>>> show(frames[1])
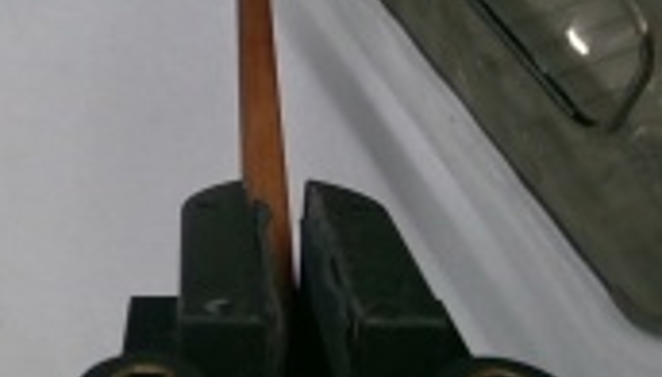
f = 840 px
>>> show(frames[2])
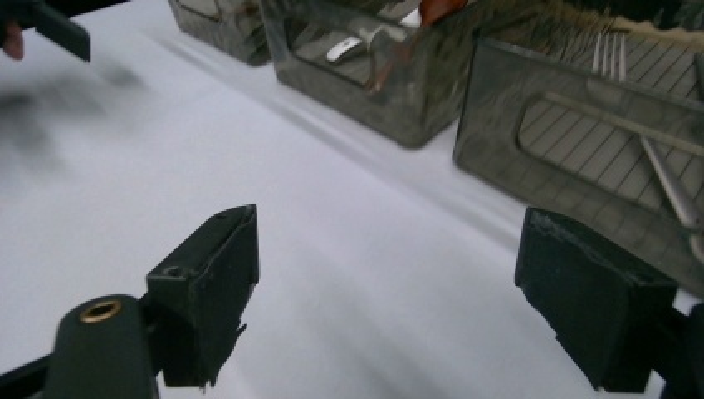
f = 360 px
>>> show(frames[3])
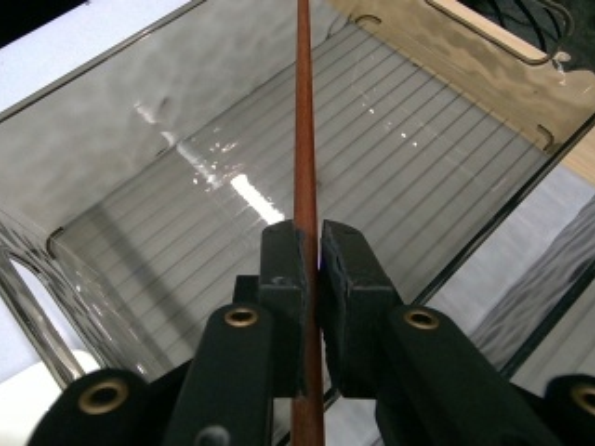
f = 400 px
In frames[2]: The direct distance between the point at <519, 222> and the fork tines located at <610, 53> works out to 207 millimetres.
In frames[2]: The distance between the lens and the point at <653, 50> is 291 millimetres.
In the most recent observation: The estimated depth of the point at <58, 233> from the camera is 205 millimetres.
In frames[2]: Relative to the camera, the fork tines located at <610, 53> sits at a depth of 290 millimetres.
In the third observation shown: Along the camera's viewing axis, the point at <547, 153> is 235 millimetres out.
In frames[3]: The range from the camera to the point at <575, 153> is 234 millimetres.
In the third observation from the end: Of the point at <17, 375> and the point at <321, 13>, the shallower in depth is the point at <17, 375>.
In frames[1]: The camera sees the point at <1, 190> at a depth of 197 millimetres.
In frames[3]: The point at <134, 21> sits 274 millimetres from the camera.
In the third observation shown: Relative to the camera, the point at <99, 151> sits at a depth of 192 millimetres.
